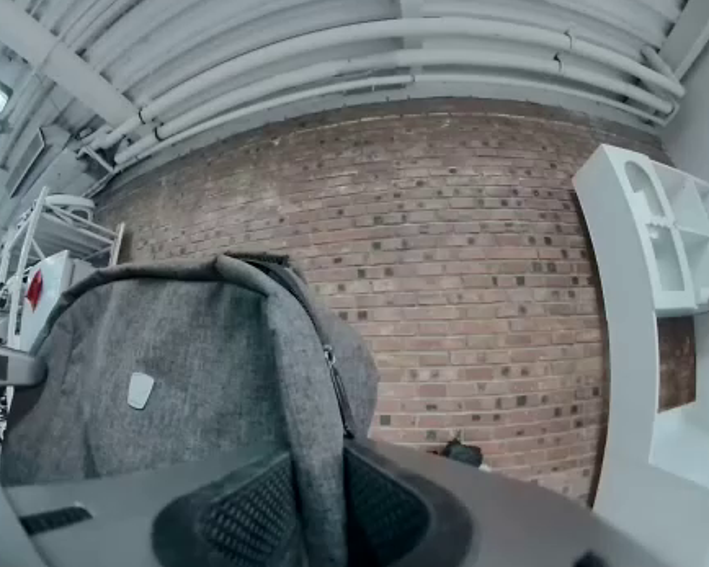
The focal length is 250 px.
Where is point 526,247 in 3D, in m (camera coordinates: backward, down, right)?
(-0.985, -0.169, 0.742)

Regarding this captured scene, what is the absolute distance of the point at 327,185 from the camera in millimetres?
1187

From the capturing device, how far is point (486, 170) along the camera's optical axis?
110.7cm

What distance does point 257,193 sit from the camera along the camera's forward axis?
1.24 meters

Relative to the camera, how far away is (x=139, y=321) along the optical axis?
123mm

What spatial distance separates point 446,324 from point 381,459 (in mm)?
937

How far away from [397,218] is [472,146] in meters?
0.58

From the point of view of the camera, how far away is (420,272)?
3.313 ft

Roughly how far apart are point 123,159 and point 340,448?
2.28 meters

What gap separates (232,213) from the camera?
1.23 metres

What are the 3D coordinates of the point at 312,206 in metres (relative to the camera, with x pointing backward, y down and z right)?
(-1.163, -0.372, -0.193)

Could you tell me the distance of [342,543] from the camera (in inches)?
2.59

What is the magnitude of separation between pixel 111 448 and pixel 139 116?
190.2cm

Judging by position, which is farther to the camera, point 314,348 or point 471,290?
point 471,290

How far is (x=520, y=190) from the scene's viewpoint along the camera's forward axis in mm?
1061

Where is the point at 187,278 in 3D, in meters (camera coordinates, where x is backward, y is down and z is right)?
(-0.131, -0.005, -0.102)

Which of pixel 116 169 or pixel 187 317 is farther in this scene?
pixel 116 169

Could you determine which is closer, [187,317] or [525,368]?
[187,317]

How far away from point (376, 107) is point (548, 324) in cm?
139.4

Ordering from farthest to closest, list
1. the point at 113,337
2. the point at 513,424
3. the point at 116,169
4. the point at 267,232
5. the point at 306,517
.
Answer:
the point at 116,169 → the point at 267,232 → the point at 513,424 → the point at 113,337 → the point at 306,517

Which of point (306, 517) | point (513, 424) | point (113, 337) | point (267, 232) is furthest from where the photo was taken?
point (267, 232)

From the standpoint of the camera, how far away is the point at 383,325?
3.177 feet

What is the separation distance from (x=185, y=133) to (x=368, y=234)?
4.402 feet
